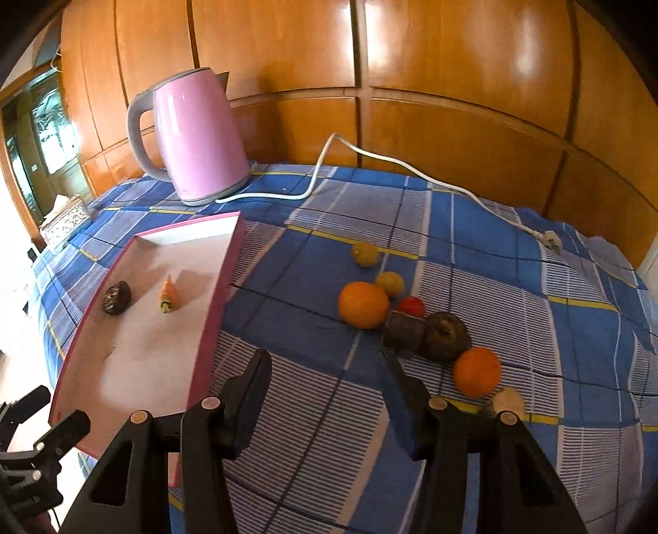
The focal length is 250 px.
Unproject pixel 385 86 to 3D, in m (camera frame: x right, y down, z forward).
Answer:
(0.102, -0.331, 0.311)

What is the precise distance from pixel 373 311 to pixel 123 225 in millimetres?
532

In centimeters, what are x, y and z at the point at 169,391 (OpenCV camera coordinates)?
(-12.6, 8.6, 16.6)

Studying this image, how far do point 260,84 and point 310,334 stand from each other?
485mm

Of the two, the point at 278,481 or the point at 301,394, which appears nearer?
the point at 278,481

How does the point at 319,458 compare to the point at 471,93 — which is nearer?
the point at 319,458

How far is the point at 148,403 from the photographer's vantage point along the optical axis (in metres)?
0.157

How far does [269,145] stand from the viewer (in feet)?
1.547

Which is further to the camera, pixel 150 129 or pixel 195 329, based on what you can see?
pixel 150 129

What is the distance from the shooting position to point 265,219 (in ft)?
1.060

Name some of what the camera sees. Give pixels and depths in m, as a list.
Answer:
- small carrot [169,294]: 0.221 m
- dark round fruit [117,297]: 0.217 m
- red fruit [411,306]: 0.200 m
- pink-rimmed white tray [214,304]: 0.199 m
- pink kettle [198,136]: 0.306 m

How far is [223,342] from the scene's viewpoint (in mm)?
202

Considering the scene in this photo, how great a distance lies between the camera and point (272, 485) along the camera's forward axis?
0.402ft

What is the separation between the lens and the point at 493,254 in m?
0.263

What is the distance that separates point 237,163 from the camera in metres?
0.377

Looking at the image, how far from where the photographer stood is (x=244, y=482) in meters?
0.123

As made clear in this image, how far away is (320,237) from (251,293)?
10.9cm

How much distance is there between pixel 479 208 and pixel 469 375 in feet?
0.845
